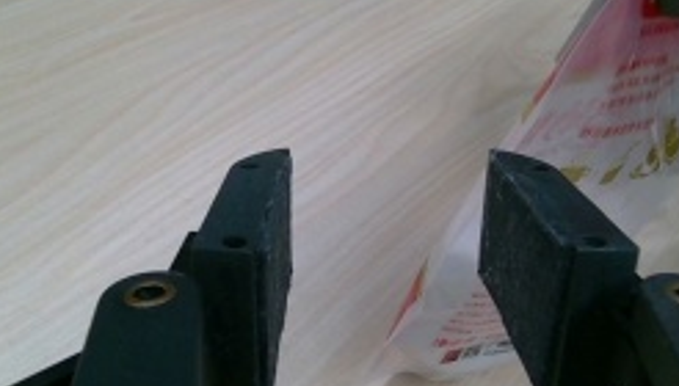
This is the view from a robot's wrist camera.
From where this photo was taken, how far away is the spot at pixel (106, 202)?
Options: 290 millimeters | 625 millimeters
290 millimeters

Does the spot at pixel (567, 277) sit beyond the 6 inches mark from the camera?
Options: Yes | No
No

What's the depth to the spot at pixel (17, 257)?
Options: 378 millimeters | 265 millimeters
265 millimeters

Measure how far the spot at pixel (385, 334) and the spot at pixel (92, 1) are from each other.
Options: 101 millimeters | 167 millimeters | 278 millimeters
278 millimeters

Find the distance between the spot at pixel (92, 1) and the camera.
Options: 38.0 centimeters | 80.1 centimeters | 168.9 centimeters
38.0 centimeters

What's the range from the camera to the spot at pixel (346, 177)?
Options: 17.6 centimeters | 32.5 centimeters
32.5 centimeters

